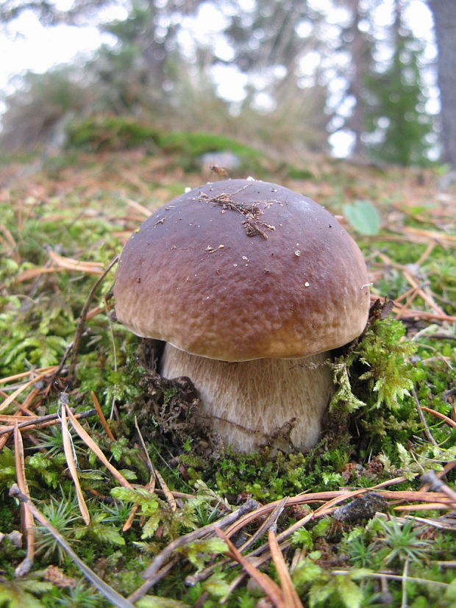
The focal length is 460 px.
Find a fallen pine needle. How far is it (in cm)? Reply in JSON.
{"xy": [24, 511], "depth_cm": 13.9}
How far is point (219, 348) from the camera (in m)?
0.142
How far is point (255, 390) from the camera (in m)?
0.170
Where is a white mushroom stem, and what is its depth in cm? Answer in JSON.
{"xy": [258, 396], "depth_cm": 17.0}
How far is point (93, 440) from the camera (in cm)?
16.7
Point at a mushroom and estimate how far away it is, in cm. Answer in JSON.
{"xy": [246, 304], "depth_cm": 14.2}
